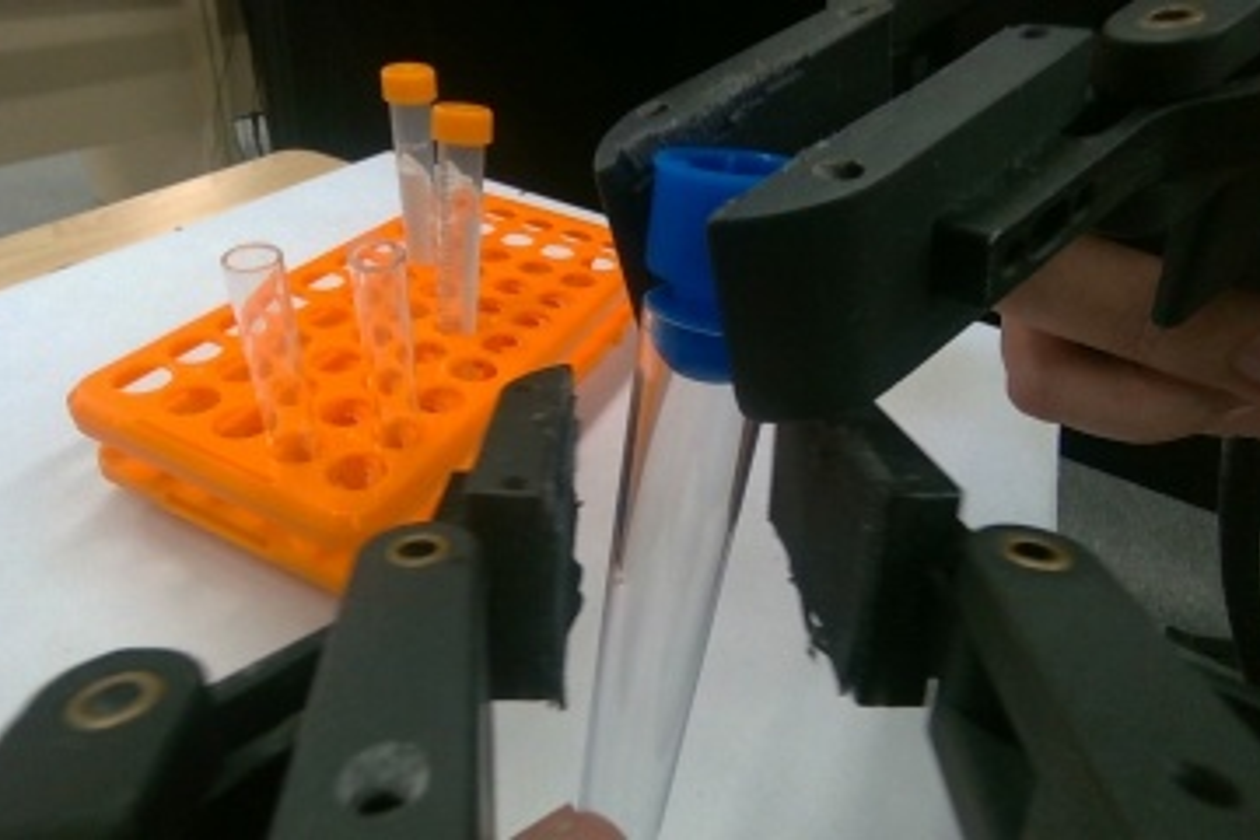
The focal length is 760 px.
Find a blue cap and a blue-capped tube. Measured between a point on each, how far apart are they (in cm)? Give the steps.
Blue cap: at (705, 176), depth ≈ 8.2 cm
Blue-capped tube: at (687, 442), depth ≈ 8.4 cm
Gap in the image plane ≈ 2.9 cm
Depth gap = 8.4 - 8.2 = 0.2 cm
Distance = √(gap in the image plane² + depth gap²) = √(2.9² + 0.2²) = 2.9 cm
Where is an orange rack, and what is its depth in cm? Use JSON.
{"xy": [162, 404], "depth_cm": 24.8}
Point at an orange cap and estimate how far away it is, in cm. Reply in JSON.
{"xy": [411, 89], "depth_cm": 30.0}
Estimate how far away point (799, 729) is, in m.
0.233
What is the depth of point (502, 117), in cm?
128.5
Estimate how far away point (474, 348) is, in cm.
29.4
